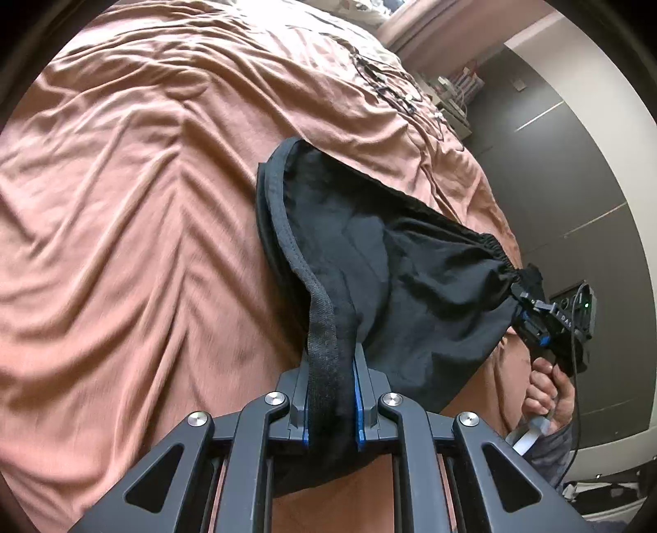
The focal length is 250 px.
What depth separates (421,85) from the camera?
105.9cm

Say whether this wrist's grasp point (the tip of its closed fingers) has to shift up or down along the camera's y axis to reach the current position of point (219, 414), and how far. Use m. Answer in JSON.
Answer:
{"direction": "down", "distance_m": 0.047}

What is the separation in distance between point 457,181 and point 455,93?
44.76 inches

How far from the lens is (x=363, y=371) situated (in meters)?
0.096

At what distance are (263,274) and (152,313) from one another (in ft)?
0.278

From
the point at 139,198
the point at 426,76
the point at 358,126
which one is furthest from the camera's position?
the point at 426,76

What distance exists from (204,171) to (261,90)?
134mm

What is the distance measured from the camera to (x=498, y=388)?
0.313 m

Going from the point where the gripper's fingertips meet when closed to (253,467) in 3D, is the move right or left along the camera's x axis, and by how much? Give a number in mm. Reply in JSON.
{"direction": "left", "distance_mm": 19}

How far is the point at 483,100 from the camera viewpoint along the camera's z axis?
1.108 m

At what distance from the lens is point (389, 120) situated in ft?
1.137

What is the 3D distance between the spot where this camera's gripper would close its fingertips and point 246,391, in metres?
0.067

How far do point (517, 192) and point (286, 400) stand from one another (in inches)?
65.40

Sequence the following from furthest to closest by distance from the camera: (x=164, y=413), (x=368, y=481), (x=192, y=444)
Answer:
(x=368, y=481), (x=164, y=413), (x=192, y=444)

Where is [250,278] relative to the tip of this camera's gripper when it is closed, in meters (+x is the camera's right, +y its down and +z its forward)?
(-0.056, -0.038, 0.043)

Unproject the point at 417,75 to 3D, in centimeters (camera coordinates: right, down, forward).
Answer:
(53.0, -124.3, 105.4)

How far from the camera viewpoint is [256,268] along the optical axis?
18.0 centimetres

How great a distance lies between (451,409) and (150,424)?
29.8 centimetres

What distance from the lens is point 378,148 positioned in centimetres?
32.0

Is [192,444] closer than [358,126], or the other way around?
[192,444]

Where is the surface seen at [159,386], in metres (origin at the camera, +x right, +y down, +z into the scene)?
(-0.100, 0.061, 0.114)

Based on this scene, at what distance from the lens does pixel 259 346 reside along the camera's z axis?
165mm

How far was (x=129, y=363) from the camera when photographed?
0.359 ft

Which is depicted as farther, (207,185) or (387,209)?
(387,209)

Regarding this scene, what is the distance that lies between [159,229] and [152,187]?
0.042 m

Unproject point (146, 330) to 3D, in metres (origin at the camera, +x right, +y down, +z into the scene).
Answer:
(-0.111, 0.029, 0.122)

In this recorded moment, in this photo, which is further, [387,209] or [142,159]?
[387,209]
